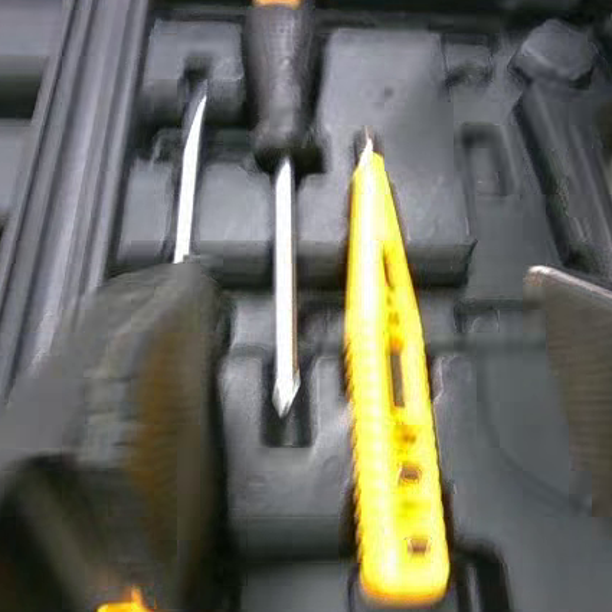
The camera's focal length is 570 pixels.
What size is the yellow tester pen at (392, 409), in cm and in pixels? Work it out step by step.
Actual size ≈ 10.1 cm
Opposite edges: (372, 135), (407, 605)
Size in the image = √((407 - 372)² + (605 - 135)²) = 471 px
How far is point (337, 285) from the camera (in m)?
0.13
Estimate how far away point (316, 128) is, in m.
0.14
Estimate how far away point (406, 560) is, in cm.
9.3
